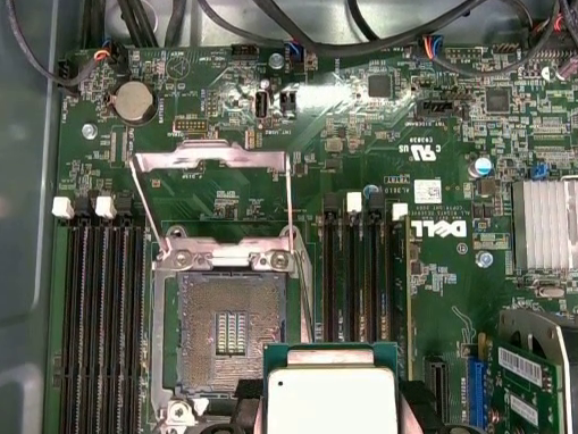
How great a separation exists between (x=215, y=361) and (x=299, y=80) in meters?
0.142

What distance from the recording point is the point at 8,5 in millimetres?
189

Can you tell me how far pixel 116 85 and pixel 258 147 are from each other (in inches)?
3.09

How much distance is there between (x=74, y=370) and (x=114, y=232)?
6.9 cm

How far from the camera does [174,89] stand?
22.7cm

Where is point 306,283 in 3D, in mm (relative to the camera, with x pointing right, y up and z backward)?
(8, -31, -213)

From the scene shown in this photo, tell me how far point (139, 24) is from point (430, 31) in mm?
154

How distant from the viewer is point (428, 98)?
0.723 feet

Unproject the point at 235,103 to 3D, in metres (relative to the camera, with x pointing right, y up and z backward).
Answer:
(-0.027, 0.056, -0.224)

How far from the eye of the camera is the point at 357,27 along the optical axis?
23.6cm

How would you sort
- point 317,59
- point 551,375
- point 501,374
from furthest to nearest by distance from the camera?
point 317,59
point 501,374
point 551,375

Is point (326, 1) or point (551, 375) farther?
point (326, 1)

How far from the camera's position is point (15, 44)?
0.644ft

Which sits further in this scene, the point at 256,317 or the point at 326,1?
the point at 326,1

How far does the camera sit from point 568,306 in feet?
0.688

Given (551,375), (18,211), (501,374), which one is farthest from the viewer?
(18,211)

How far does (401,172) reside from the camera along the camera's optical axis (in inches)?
8.59

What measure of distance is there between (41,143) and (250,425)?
170 mm

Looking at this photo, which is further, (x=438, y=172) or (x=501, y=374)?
(x=438, y=172)

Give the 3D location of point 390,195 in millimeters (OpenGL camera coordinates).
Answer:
(49, 10, -218)

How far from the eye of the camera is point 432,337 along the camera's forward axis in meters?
0.212

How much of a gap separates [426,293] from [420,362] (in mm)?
32

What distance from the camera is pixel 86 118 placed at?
0.746 feet
